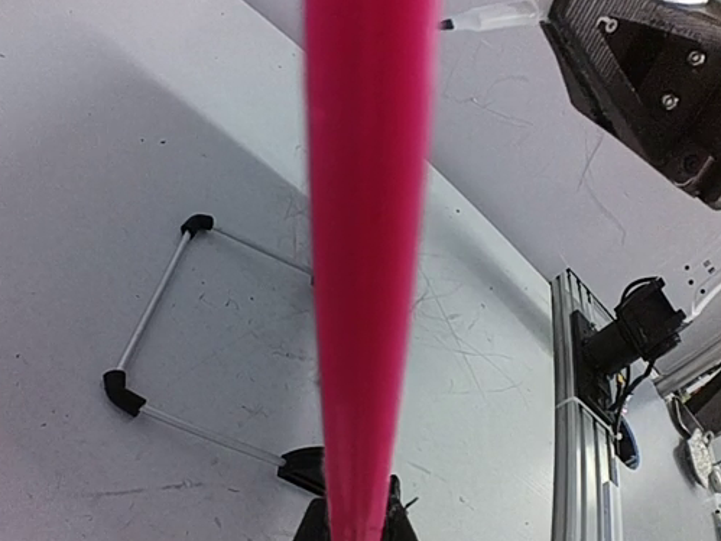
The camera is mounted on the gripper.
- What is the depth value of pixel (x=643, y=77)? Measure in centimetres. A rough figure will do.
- 16 cm
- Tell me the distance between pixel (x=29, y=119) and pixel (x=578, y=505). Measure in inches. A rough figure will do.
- 22 in
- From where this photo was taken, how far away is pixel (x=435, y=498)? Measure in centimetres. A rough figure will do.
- 31 cm
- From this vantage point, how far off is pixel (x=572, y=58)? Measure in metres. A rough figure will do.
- 0.15 m
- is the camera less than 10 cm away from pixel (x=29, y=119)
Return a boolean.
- false
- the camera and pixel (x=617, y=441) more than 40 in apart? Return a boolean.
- false
